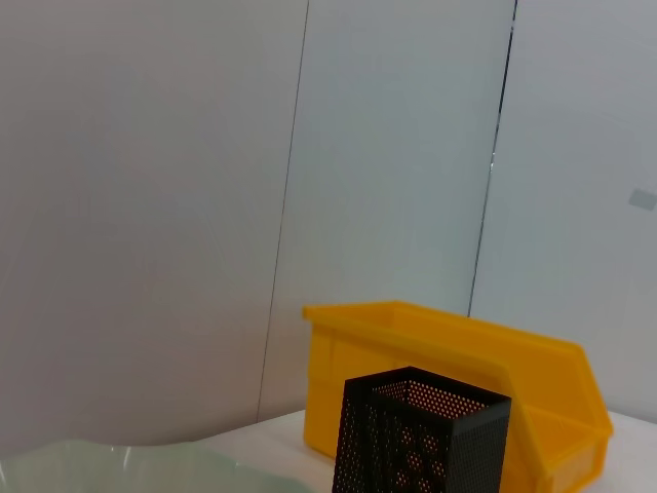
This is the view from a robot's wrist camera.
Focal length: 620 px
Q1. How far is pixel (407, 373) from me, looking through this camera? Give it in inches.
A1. 15.7

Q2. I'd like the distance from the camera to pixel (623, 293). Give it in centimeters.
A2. 75.7

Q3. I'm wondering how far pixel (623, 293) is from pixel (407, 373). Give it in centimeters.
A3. 47.3

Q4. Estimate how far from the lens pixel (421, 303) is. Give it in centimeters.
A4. 77.4

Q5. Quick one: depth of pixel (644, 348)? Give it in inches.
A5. 29.3

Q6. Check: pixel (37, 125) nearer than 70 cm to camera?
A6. Yep

